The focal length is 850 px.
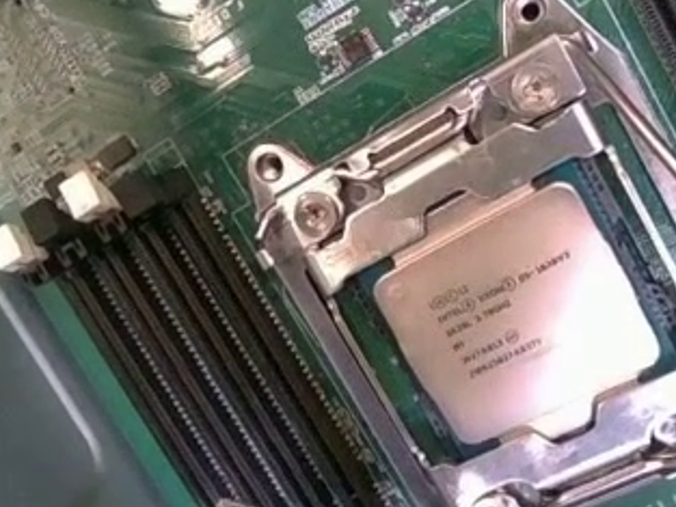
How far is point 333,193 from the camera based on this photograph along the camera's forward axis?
0.531 ft

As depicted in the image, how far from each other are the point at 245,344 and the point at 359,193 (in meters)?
0.04

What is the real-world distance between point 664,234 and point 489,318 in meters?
0.04

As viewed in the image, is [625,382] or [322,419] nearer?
[625,382]

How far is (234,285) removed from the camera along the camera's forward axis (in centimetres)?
17.3

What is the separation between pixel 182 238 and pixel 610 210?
8.3 cm

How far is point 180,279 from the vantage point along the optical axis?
0.573ft

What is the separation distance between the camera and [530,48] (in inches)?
5.89

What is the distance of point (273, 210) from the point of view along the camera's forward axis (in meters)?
0.17

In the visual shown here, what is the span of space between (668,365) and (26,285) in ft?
0.44

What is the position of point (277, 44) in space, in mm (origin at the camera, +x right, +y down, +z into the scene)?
(-11, -40, 164)

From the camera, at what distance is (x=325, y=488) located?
18.1 centimetres

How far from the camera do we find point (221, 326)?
0.18 metres

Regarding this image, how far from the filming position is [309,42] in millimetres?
163

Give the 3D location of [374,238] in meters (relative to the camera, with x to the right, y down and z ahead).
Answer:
(0.007, -0.003, 0.160)

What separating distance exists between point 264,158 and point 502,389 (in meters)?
0.07

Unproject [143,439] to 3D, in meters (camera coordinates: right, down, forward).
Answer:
(-0.043, 0.042, 0.188)

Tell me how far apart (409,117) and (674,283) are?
0.187ft

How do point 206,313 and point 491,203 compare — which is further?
point 206,313

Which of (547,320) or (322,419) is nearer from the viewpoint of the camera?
(547,320)

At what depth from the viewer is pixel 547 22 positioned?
15.2 cm
